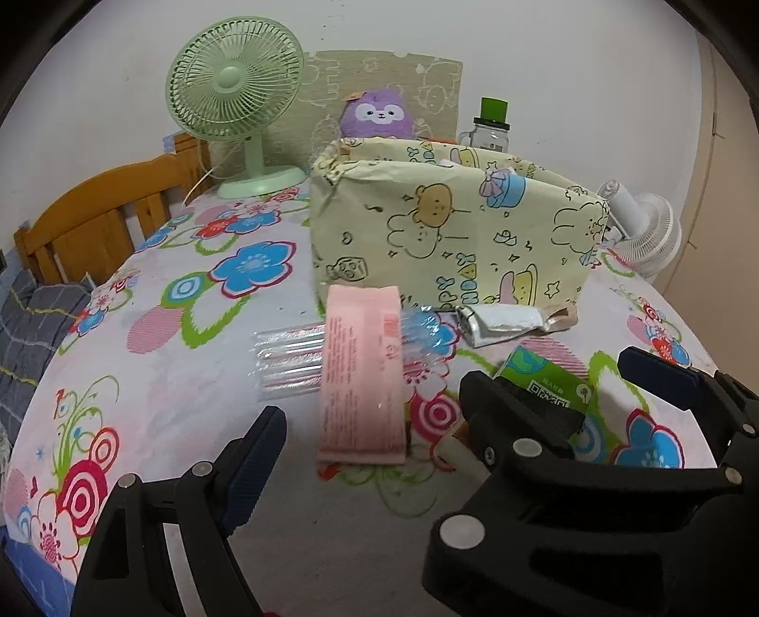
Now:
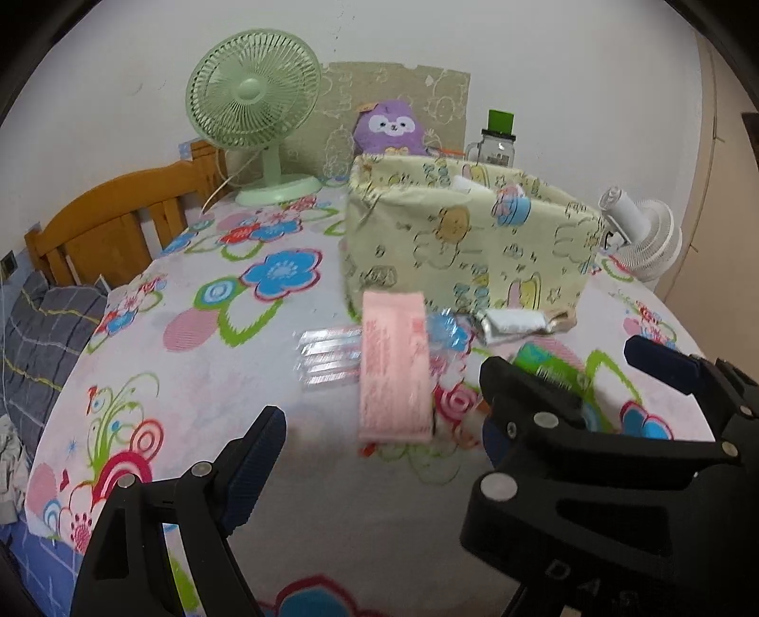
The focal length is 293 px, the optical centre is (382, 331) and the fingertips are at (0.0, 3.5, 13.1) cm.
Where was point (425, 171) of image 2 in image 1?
[409, 155]
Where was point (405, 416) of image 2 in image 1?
[372, 432]
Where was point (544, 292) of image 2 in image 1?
[541, 286]
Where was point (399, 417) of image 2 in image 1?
[365, 434]
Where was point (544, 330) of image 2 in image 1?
[541, 328]
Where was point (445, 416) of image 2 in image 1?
[422, 432]
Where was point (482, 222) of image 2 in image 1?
[468, 204]
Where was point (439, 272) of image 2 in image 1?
[418, 262]
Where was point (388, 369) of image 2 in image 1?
[353, 376]
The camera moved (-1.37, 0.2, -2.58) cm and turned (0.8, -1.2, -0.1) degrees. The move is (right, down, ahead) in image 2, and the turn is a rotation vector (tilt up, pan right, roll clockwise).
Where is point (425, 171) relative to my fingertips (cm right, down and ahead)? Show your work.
In image 1: (409, 155)
Lens distortion: too large to triangulate
Estimated depth ≈ 26.9 cm
Right of the camera ≈ 4.4 cm
Down from the camera ≈ -16.6 cm
Offset = (right, down, depth) - fingertips = (4.4, -16.6, 26.9) - (0.0, 3.5, 13.1) = (4.4, -20.1, 13.8) cm
If I closed now, would that point be between the fingertips? no
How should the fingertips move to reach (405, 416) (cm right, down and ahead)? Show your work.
In image 1: (372, 432)
Lens distortion: small
Without the rotation = (372, 432) rotated by (-0.8, 1.2, 0.1) degrees = (378, 437)
Disparity in x = 378 - 405 = -27 px
Pixels from centre = 378 - 382 = -4 px
Depth = (focal length * move right - pixels from centre * move ahead) / disparity = (293 * (-1.37) - (-4) * (-2.58)) / (-27) = (-401.41 - 10.32) / (-27) = -411.73 / (-27) = 15.2 cm
Right of the camera = (x - centre x) * depth / focal length = (405 - 382) * 15.2 / 293 = 1.2 cm
Down from the camera = (y - centre y) * depth / focal length = (416 - 331) * 15.2 / 293 = 4.4 cm
Offset = (right, down, depth) - fingertips = (1.2, 4.4, 15.2) - (0.0, 3.5, 13.1) = (1.2, 0.9, 2.1) cm
If I closed now, would that point be between the fingertips? no
